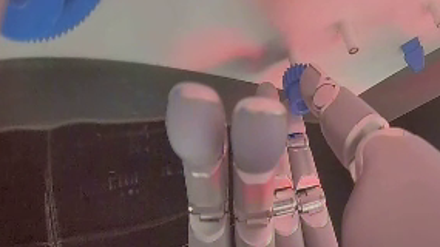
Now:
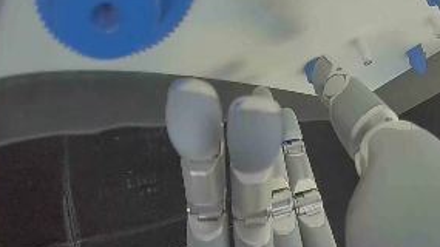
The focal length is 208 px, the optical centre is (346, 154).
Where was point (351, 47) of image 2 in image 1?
[334, 31]
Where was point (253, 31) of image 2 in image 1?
[207, 5]
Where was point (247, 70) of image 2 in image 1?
[208, 57]
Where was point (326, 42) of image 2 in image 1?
[303, 24]
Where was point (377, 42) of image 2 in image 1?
[367, 29]
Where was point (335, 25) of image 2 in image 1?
[313, 1]
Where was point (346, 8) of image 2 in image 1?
out of view
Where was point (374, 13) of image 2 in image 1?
out of view
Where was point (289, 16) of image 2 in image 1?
out of view
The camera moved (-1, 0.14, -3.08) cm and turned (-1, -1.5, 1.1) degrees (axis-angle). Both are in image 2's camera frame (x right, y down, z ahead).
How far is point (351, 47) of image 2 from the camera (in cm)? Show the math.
Match in image 1: (334, 31)
Lens distortion: too large to triangulate
Depth ≈ 17.5 cm
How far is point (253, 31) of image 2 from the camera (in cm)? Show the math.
Match in image 1: (207, 5)
Lens distortion: too large to triangulate
Depth ≈ 10.7 cm
